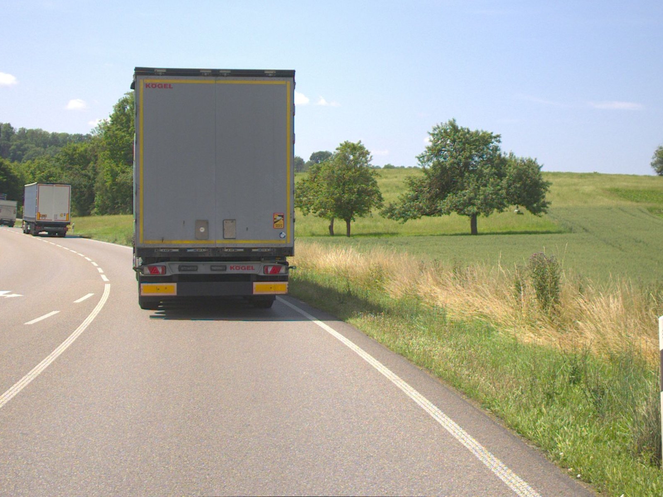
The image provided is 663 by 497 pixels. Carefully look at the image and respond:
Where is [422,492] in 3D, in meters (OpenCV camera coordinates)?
(0.53, 1.39, 8.18)

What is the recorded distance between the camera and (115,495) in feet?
26.5

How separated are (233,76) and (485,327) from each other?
5.82 meters

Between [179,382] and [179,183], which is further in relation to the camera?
[179,183]

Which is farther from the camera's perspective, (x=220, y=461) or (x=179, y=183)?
(x=179, y=183)

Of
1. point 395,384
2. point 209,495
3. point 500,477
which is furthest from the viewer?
point 395,384

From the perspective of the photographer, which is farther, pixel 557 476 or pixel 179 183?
pixel 179 183

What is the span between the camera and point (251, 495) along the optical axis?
7.92 meters

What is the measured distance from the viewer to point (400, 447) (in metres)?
9.76

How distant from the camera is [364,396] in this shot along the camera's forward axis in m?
12.7

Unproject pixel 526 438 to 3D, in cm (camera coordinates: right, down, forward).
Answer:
(142, 138, 1035)

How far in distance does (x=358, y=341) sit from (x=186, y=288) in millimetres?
4333

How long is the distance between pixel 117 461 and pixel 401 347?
8.94m

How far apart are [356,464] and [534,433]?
1.80 metres

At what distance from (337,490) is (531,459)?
1683mm

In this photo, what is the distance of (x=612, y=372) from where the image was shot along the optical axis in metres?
12.8

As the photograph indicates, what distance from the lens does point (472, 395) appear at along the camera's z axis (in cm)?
1282

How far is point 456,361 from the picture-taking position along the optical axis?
14.7 meters

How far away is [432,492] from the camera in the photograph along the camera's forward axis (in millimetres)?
8178

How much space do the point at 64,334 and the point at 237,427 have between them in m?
9.26

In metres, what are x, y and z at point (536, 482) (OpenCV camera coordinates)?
(1.22, 1.39, 8.49)

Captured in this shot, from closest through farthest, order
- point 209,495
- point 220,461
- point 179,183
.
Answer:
point 209,495 < point 220,461 < point 179,183

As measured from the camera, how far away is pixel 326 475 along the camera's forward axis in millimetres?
8602
